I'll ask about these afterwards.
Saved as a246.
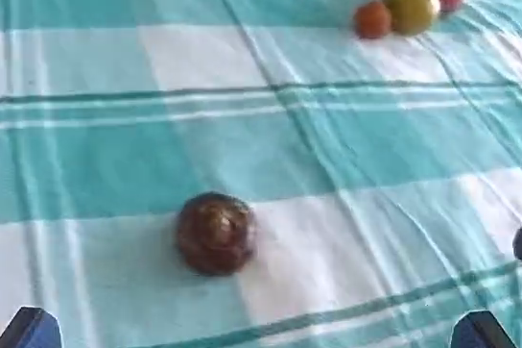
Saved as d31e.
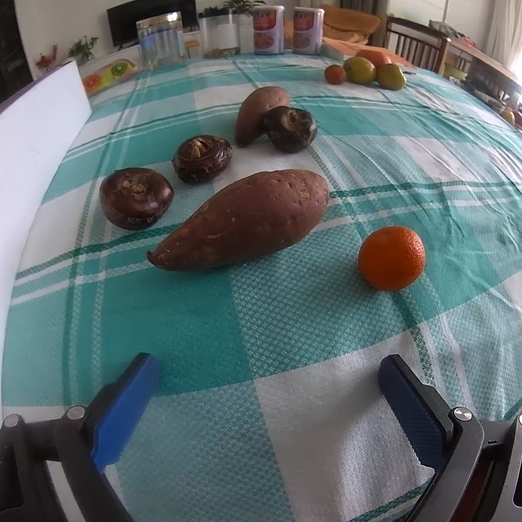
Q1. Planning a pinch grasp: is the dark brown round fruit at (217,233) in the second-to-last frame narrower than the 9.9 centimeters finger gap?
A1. Yes.

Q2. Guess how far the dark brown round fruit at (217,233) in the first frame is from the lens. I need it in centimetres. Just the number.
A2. 28.4

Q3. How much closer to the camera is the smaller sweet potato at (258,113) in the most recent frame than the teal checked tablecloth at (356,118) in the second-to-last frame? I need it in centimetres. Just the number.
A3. 22.9

